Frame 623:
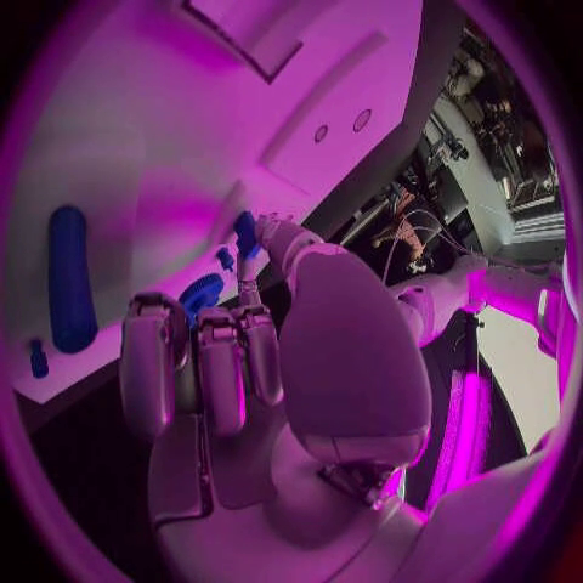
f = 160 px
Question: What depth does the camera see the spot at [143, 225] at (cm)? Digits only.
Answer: 6.9

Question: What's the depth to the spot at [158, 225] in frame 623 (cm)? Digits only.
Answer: 7.8

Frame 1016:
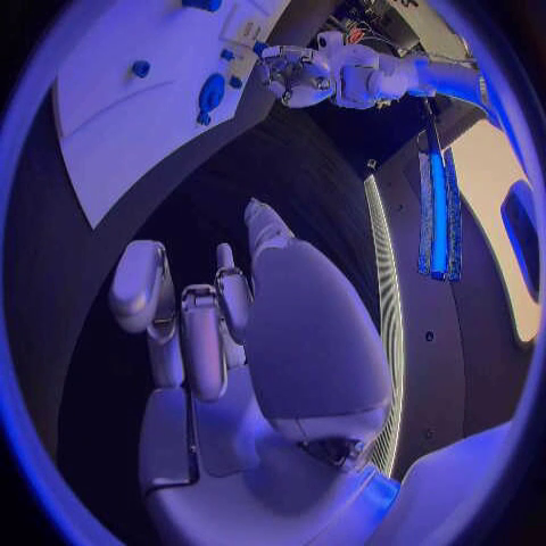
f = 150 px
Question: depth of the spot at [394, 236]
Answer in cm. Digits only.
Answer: 155.4

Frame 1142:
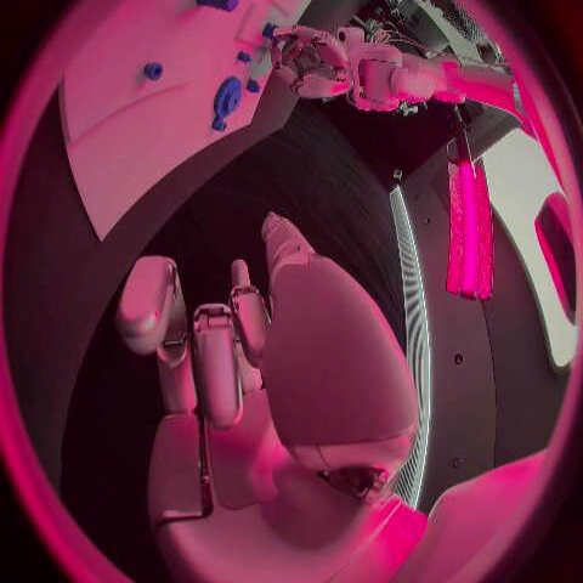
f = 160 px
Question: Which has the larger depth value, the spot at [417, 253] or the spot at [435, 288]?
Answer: spot at [417, 253]

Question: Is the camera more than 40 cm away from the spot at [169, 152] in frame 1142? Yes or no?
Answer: no

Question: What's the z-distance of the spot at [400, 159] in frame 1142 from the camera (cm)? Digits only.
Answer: 211.6

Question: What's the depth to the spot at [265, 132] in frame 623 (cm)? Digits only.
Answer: 8.0

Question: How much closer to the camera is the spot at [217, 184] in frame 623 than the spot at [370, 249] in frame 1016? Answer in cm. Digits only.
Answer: 152.5

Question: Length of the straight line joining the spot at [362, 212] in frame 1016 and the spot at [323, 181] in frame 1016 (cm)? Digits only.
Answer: 82.4

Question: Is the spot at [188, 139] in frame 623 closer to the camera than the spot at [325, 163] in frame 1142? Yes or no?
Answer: yes

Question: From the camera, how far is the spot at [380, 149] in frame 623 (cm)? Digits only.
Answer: 19.7

